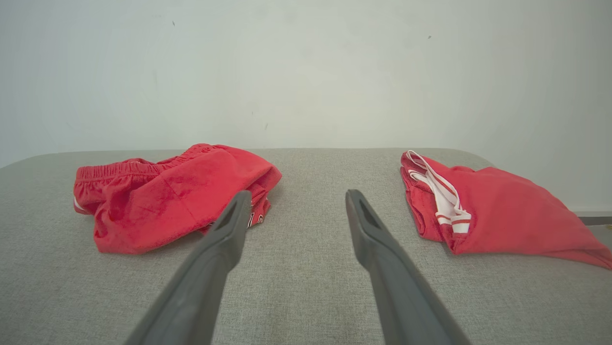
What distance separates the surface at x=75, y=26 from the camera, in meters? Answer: I'd estimate 0.554 m.
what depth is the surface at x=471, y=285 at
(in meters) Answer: That's 0.205 m.
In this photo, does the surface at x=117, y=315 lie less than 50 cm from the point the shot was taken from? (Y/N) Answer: Y.
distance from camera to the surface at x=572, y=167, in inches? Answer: It's about 25.2 in away.
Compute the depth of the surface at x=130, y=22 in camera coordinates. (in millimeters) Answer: Roughly 547 mm from the viewpoint.
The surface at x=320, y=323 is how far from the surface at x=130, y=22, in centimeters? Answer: Close to 71.7 cm.
